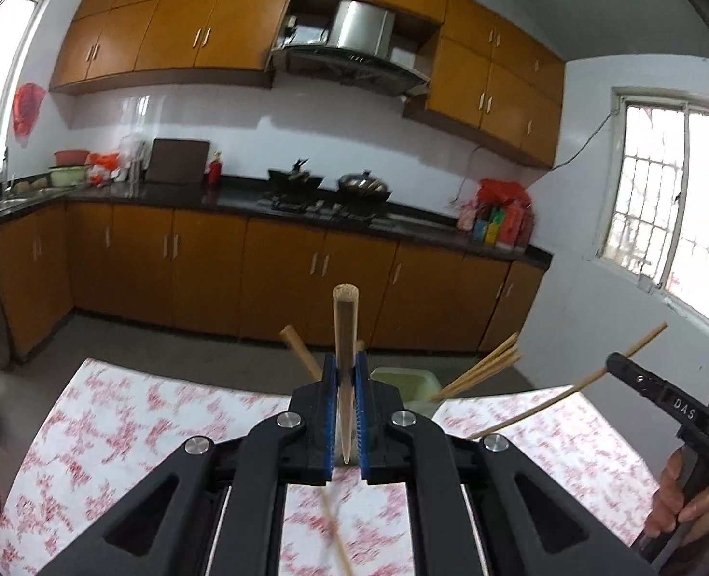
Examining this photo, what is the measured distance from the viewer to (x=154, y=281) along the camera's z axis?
129.1cm

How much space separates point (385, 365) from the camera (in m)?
1.684

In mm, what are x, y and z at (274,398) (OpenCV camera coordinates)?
(-132, 184, 461)

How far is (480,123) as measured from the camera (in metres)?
1.499

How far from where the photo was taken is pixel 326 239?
1408mm

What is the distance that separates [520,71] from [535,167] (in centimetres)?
78.2

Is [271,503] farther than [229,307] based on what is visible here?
No

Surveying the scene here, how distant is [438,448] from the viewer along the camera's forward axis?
63mm

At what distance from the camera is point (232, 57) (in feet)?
3.581

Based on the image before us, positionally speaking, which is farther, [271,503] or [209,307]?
[209,307]

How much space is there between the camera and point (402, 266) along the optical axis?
1545 millimetres

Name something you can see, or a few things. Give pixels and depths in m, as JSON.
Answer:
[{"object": "floral worktop", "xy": [120, 436], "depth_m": 0.282}]

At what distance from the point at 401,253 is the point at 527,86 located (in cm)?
152.6

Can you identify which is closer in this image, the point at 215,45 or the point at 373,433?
the point at 373,433

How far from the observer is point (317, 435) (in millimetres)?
71

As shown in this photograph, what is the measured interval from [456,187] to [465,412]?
185.0cm

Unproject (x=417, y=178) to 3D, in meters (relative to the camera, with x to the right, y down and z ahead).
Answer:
(0.436, -0.753, 1.933)

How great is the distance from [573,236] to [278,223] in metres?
1.821
